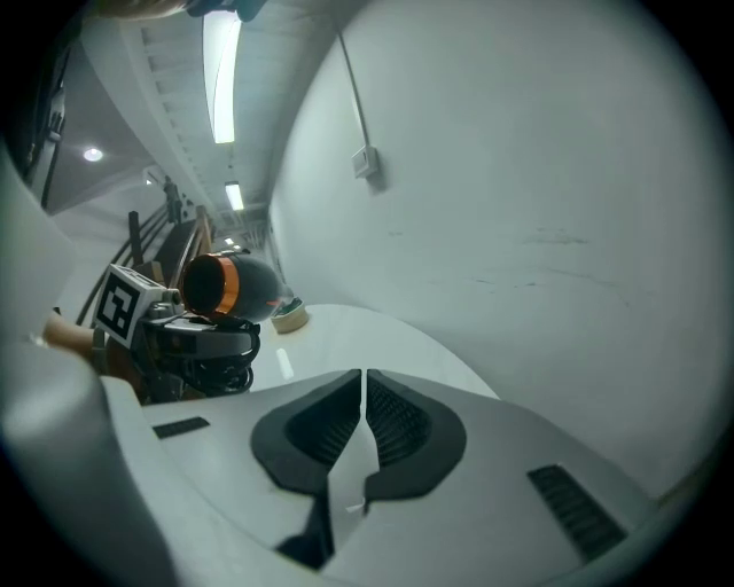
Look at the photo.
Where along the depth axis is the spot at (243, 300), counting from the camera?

about 0.139 metres

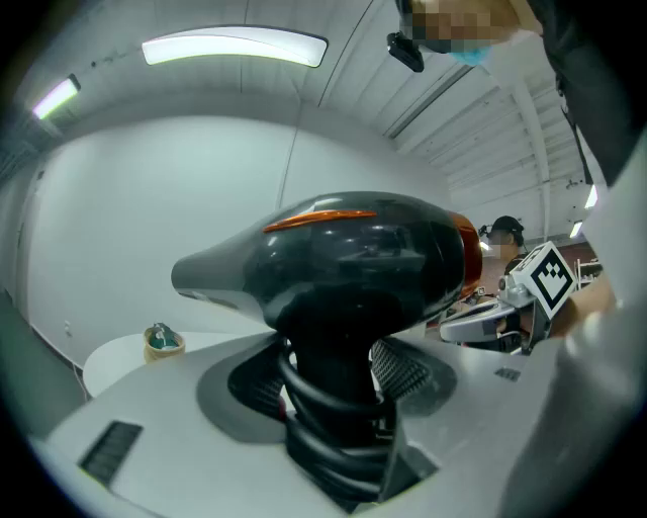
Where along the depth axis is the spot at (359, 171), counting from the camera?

about 1.102 metres

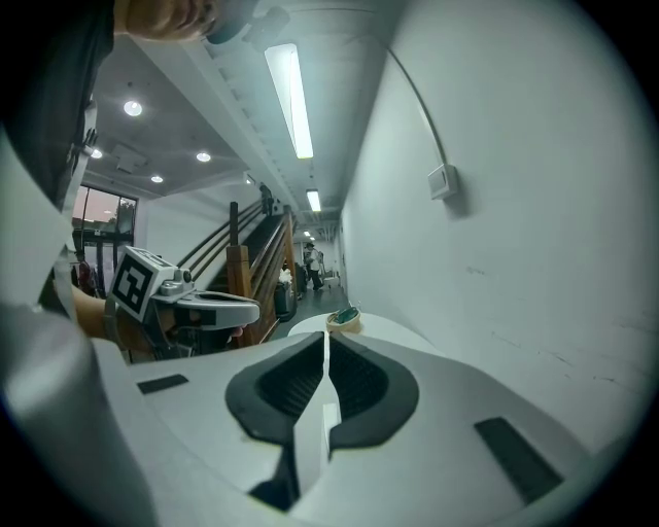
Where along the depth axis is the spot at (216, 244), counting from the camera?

about 2.659 metres

